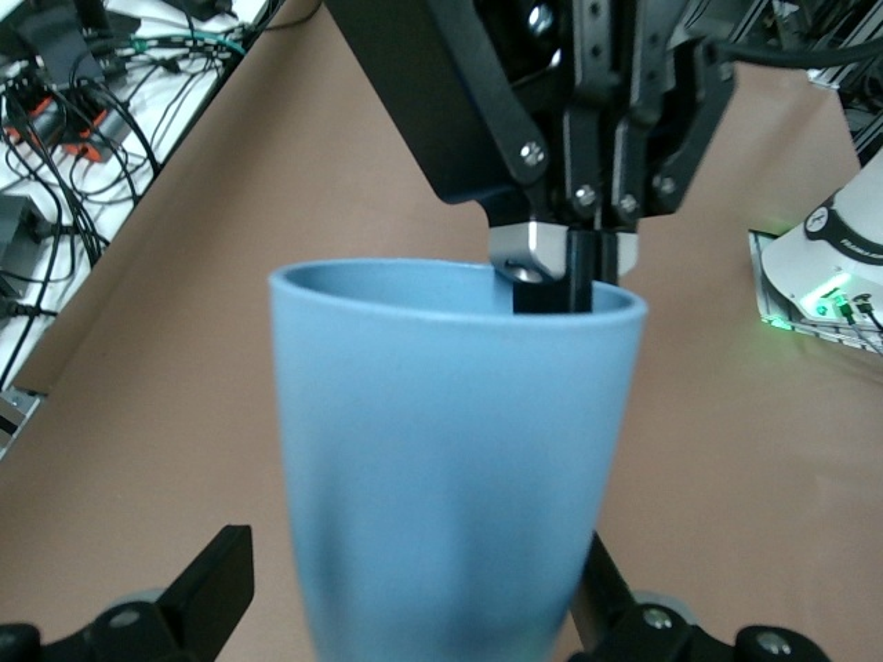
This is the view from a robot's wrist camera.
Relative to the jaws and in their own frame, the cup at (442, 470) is 10 mm right, 41 mm up and 55 mm back.
